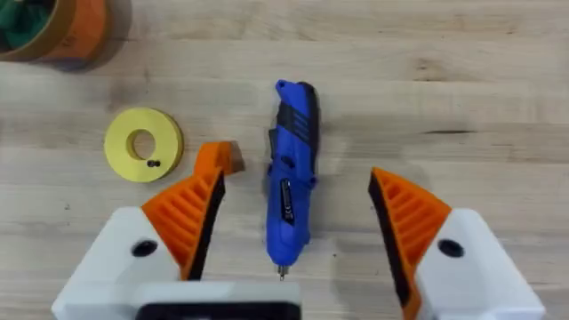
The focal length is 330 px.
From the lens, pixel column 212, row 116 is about 39.1 cm away.
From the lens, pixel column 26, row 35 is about 33.6 cm away.
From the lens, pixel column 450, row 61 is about 37.4 cm away.
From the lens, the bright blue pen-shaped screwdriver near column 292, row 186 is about 34.6 cm away.
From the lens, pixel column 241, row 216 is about 39.3 cm away.
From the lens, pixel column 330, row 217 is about 38.7 cm away.
